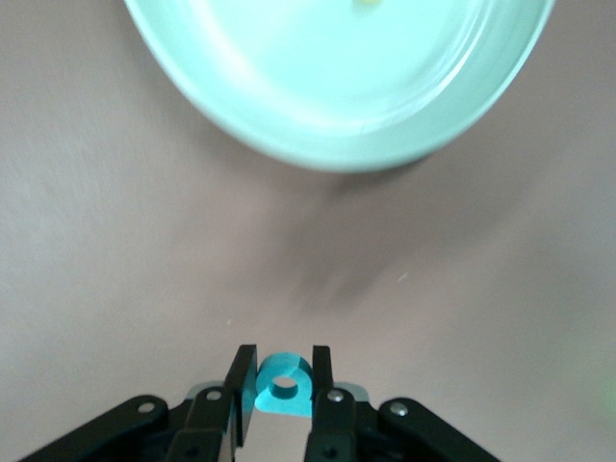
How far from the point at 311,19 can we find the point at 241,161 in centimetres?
7.7

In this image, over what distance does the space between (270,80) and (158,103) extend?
56mm

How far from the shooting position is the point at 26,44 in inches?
6.53

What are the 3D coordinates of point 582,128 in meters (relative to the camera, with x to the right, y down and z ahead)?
(0.169, -0.065, 0.229)

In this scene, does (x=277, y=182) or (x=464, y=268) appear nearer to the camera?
(x=277, y=182)

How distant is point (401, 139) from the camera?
7.58 inches

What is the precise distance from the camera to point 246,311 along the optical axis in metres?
0.221

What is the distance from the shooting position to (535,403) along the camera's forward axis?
28.8 centimetres

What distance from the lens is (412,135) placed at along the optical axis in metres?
0.193

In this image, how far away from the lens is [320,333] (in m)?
0.235

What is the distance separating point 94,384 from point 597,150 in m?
0.341

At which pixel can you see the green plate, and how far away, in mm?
(337, 106), 192 mm

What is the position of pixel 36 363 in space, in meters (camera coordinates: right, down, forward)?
(-0.153, 0.073, 0.206)

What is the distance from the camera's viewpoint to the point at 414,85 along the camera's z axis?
19.6 cm

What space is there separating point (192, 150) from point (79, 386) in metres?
0.153

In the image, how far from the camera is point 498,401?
0.920 feet

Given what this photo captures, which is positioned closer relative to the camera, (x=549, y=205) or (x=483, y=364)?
(x=549, y=205)

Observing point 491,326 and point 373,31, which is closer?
point 373,31
